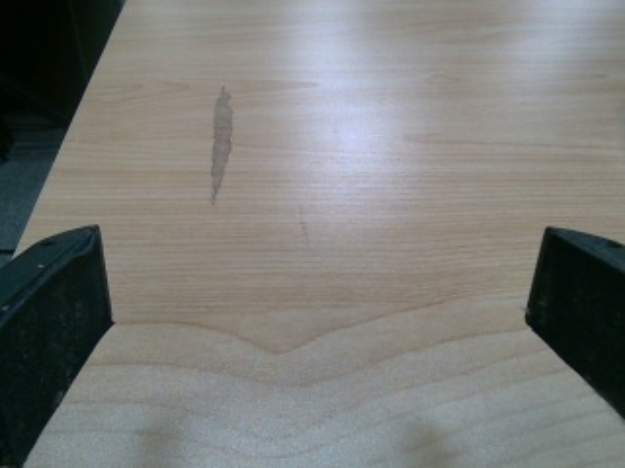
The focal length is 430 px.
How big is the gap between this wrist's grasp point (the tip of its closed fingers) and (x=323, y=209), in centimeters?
6.3

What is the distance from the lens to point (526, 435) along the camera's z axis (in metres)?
0.120

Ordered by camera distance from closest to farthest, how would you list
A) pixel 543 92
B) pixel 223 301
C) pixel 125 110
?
pixel 223 301 < pixel 125 110 < pixel 543 92

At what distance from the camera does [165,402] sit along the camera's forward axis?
11.6cm

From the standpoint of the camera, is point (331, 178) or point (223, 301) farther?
point (331, 178)

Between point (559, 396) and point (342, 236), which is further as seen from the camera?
point (342, 236)

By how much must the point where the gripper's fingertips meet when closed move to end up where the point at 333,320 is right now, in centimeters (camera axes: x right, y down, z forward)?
(0.7, 2.6, 2.7)

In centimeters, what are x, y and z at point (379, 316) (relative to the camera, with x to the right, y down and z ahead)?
(2.2, 2.7, 14.2)

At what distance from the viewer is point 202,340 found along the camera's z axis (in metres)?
0.130

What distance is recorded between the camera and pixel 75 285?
0.240 feet

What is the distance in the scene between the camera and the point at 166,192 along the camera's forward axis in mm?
174

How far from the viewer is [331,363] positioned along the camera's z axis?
5.07 inches

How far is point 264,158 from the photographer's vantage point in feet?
0.634

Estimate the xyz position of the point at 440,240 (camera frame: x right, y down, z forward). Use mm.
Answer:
(48, 3, 167)

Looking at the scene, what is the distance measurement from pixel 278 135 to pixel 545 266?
0.468ft

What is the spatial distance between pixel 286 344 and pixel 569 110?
0.207m

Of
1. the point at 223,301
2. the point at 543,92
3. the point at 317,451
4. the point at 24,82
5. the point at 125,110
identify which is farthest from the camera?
the point at 24,82

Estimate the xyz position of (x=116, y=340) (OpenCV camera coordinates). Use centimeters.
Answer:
(-6.1, 3.3, 12.7)

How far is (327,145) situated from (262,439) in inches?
5.32

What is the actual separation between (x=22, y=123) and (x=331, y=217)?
136.8 cm

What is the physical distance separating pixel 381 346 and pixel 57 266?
9.7 cm

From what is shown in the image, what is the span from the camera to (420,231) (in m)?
0.169

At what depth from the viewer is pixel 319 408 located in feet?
0.392

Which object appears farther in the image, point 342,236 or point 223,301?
point 342,236

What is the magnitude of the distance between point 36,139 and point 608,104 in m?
1.409

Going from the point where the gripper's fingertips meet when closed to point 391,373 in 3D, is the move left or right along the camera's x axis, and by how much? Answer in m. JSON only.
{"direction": "right", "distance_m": 0.024}

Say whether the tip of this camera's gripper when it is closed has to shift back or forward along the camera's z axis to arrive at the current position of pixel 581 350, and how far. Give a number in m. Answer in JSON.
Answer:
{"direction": "back", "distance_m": 0.028}
